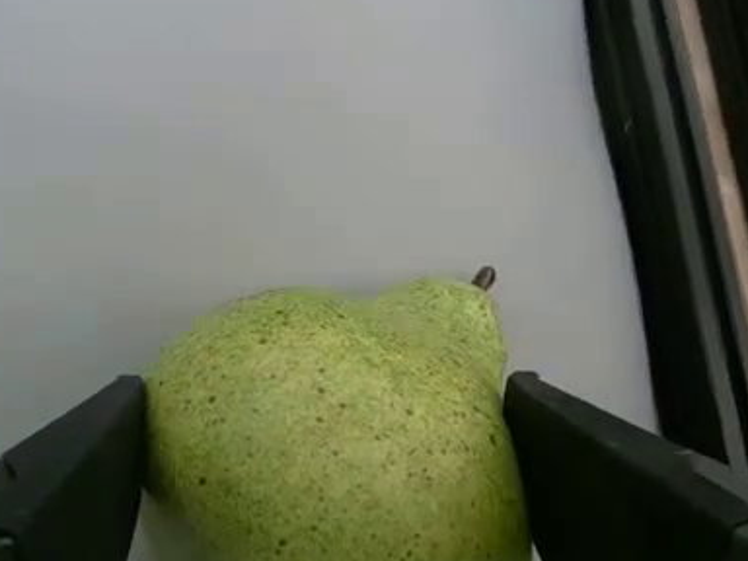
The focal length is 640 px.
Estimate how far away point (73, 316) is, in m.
0.148
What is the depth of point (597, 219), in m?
0.182
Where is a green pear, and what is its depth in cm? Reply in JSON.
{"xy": [334, 515], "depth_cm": 8.3}
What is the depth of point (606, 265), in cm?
18.0
